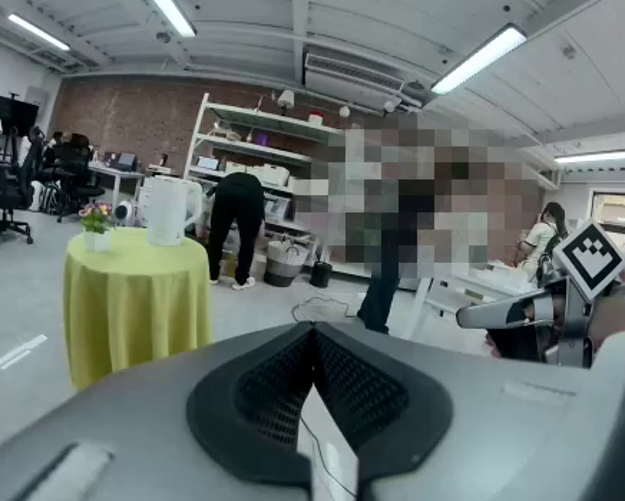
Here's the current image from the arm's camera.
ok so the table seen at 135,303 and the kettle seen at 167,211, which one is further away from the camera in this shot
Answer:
kettle
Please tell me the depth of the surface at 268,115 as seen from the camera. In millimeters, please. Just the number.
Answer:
2240
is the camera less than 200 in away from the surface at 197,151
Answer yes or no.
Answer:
Yes.
